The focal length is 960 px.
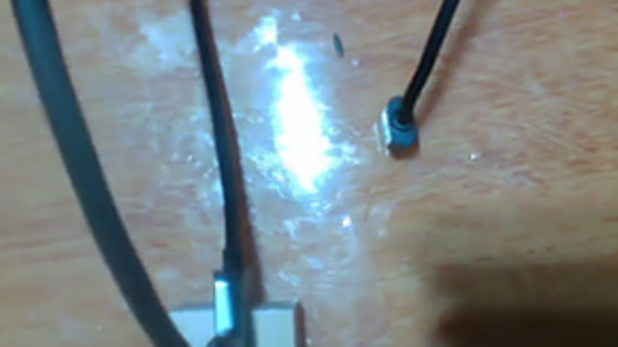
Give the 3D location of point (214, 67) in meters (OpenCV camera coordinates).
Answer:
(-0.031, -0.035, 0.317)

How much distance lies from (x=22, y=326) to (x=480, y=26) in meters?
0.182

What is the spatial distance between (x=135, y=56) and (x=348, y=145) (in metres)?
0.078

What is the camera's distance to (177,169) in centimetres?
32.0

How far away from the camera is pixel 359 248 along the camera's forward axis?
0.315 meters

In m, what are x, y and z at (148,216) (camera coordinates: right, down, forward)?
(-0.054, 0.014, 0.320)

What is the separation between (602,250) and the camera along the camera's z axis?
1.024 ft

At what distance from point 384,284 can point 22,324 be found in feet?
0.399

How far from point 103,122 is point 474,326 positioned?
14.0 centimetres

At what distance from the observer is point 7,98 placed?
0.323m

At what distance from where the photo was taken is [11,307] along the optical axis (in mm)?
321

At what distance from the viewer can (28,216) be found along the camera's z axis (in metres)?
0.321

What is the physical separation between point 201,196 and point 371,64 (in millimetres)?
71

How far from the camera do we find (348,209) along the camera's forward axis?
316 mm

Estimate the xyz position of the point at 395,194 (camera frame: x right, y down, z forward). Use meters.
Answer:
(0.028, 0.007, 0.316)

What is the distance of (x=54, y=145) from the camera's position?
32.2 centimetres

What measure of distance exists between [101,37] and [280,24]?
61 mm

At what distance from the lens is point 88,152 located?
0.166 m
